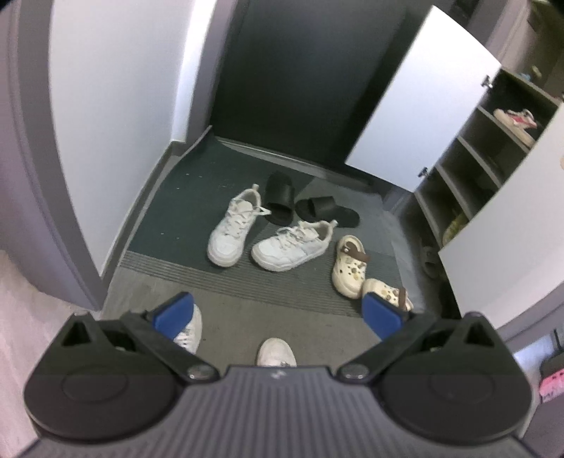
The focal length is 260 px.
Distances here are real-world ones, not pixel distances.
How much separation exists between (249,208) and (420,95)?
782mm

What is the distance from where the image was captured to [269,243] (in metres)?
0.790

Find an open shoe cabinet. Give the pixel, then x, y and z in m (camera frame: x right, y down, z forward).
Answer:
(486, 169), at (0.786, -0.251, 0.746)

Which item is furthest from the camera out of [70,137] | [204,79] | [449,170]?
[449,170]

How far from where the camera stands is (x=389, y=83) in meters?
0.787

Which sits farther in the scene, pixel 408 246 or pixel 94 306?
pixel 408 246

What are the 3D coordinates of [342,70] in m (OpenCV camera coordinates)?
(0.263, -0.702, 0.935)

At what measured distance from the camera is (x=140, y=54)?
0.417 m

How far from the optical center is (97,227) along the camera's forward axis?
48.8 cm

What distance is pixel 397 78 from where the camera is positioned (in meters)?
0.764

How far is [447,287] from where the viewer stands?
3.368ft

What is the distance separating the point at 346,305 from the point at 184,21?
41.20 inches

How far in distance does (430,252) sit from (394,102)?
2.305ft

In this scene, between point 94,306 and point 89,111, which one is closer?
point 89,111

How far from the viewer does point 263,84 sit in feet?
3.248

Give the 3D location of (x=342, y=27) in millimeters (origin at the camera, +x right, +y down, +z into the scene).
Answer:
(249, -839, 786)

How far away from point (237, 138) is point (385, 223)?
0.823 metres

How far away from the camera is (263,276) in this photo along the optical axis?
0.788m
